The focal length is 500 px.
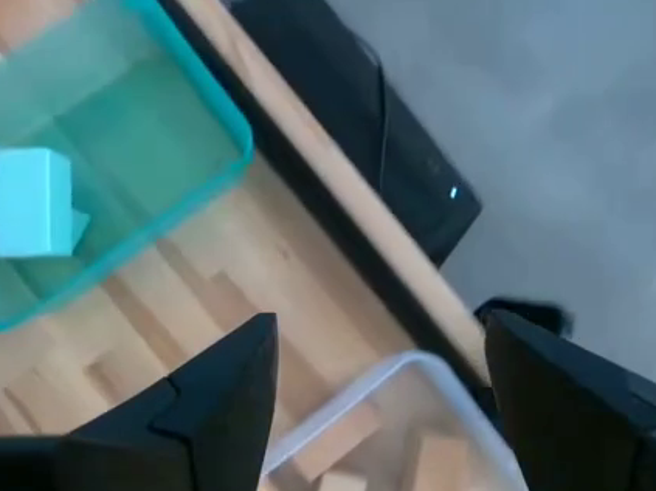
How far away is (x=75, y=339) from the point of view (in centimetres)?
34.3

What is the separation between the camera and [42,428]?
338mm

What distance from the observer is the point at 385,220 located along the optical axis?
0.369m

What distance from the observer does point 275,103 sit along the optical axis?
351 millimetres

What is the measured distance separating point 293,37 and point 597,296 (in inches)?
39.54

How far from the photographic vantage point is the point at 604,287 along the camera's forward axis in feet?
4.136

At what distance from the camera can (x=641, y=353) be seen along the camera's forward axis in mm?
1262

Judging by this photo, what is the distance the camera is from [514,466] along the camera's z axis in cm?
31.3

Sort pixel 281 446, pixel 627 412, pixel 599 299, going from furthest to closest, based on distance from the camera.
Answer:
pixel 599 299, pixel 281 446, pixel 627 412

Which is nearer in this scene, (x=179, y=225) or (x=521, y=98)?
(x=179, y=225)

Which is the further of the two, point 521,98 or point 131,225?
point 521,98

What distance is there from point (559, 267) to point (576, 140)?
33.2cm

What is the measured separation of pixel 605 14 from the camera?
1.306 metres

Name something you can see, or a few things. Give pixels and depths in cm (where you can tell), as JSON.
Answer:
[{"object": "green bin", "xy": [152, 121], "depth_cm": 35.4}, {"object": "clear bin", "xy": [408, 446]}]

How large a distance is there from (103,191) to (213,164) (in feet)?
0.254

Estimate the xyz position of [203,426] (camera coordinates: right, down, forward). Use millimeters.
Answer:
(-16, 23, 64)

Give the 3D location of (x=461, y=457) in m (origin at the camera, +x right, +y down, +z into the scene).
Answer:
(0.095, 0.151, 0.354)

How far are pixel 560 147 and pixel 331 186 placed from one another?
1107mm
